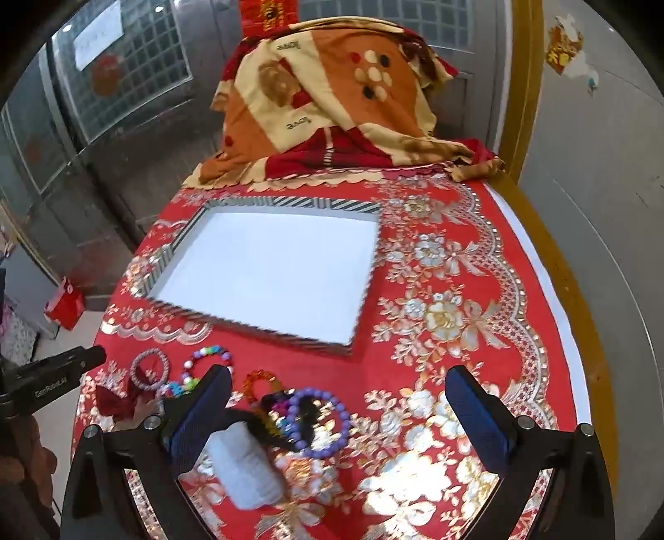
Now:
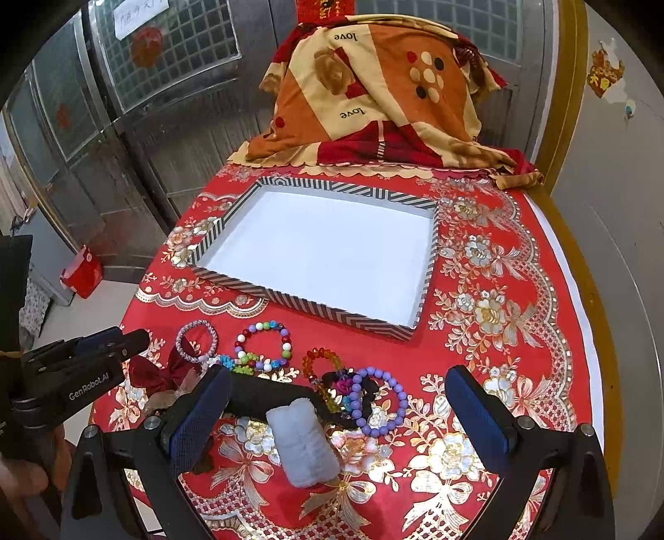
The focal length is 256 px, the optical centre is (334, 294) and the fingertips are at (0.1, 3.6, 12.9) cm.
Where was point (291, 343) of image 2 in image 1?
[234, 366]
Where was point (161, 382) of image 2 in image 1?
[123, 411]
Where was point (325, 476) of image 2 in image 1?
[271, 499]
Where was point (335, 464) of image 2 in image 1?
[278, 486]
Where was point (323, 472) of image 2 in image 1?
[265, 495]
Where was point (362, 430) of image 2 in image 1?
[303, 453]
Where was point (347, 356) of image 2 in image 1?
[287, 377]
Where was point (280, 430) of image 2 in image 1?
[217, 453]
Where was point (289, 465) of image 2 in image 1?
[232, 487]
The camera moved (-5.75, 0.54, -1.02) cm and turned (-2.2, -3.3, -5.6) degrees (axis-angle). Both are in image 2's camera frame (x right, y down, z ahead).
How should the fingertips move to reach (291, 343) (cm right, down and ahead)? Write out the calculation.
In image 1: (234, 366)
Lens distortion: too large to triangulate
Estimated depth ≈ 29.2 cm
Right of the camera = (x - centre x) · depth / focal length = (291 - 334) · 29.2 / 256 = -4.9 cm
Down from the camera = (y - centre y) · depth / focal length = (343 - 294) · 29.2 / 256 = 5.6 cm
Offset = (right, down, depth) - fingertips = (-4.9, 5.6, 29.2) - (0.1, 3.6, 12.9) = (-5.0, 2.0, 16.3) cm
Between the fingers? no
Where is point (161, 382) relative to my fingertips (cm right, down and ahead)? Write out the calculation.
In image 1: (123, 411)
Lens distortion: too large to triangulate
Estimated depth ≈ 25.4 cm
Right of the camera ≈ -21.8 cm
Down from the camera ≈ 11.1 cm
Offset = (right, down, depth) - fingertips = (-21.8, 11.1, 25.4) - (0.1, 3.6, 12.9) = (-21.9, 7.5, 12.5) cm
Between the fingers? no
